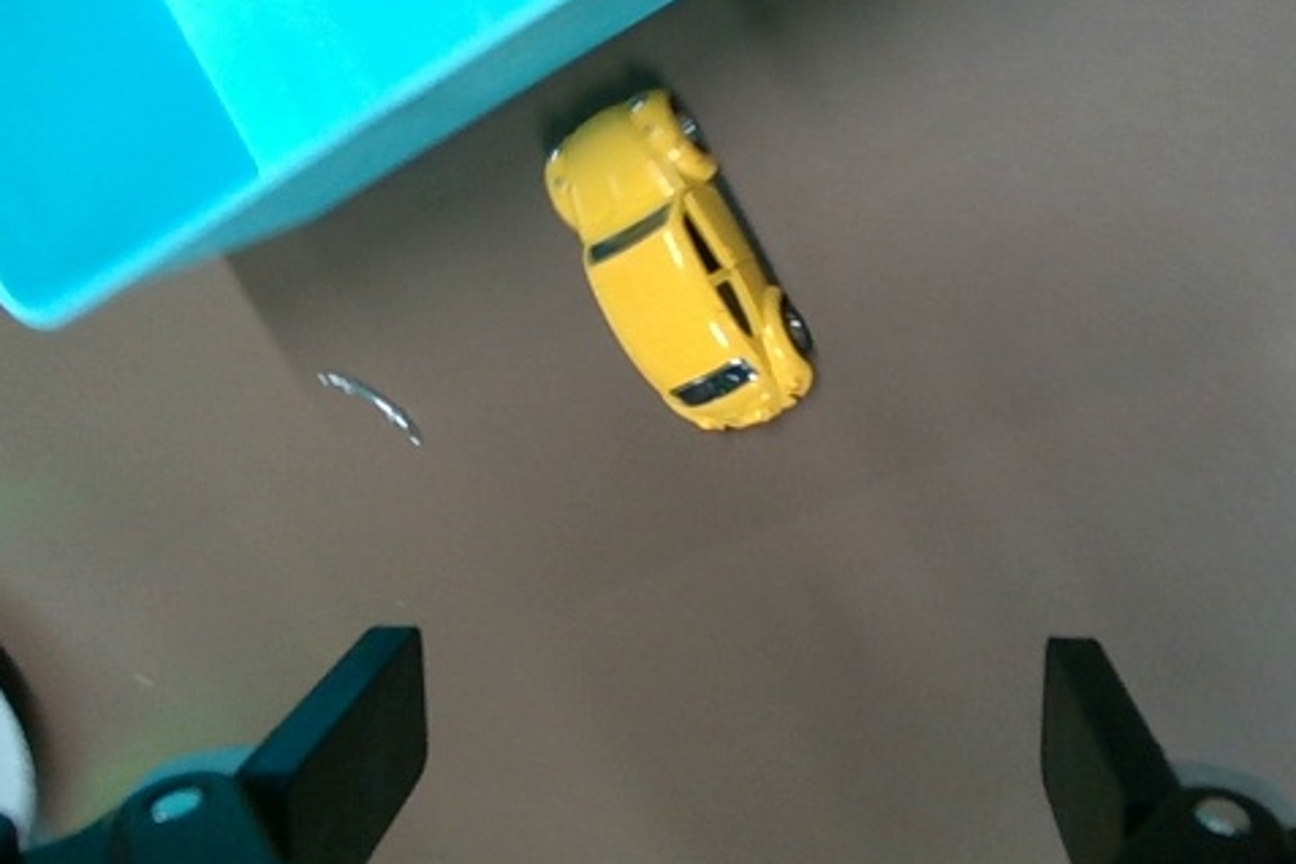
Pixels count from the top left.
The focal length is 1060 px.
To grasp the car, what opening width is needed?
5.1 centimetres
Please estimate the real-world length of the car, taking its longest visible dimension.
10.8 centimetres
Estimate the camera's range to the car.
30.7 centimetres
